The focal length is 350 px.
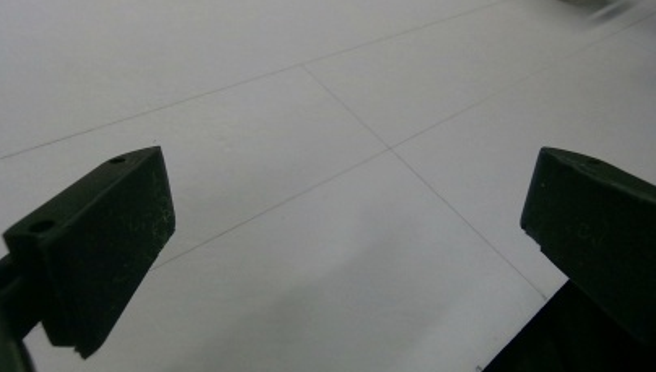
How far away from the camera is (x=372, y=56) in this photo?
0.864 ft

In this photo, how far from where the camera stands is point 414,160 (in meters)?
0.203

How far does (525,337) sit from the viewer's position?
5.82 inches

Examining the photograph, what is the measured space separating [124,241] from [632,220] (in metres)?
0.095

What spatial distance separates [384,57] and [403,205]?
134 millimetres

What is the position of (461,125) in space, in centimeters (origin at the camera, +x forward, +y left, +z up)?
(22.8, -8.6, 3.9)

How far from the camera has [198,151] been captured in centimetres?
18.6

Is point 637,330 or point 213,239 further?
point 213,239

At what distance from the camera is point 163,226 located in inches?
3.35

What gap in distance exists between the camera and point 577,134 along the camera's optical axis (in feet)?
0.779

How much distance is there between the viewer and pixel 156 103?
0.205 meters

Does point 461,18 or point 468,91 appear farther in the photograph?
point 461,18

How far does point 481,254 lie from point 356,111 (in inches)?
4.37

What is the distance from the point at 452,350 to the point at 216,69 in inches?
8.24

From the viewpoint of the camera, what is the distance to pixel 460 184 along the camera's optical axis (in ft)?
0.645

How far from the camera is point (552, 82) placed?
27.4 centimetres

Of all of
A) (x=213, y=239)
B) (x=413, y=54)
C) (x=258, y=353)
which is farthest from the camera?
(x=413, y=54)

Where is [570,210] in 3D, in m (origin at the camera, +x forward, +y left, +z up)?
(0.075, -0.052, -0.005)

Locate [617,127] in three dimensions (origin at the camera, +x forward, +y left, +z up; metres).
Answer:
(0.249, -0.204, 0.041)

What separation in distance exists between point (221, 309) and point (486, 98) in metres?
0.219

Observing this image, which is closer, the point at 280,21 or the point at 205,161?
the point at 205,161

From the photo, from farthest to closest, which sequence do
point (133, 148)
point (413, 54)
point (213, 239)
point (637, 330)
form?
point (413, 54)
point (133, 148)
point (213, 239)
point (637, 330)

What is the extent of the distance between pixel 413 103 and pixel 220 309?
0.568 ft
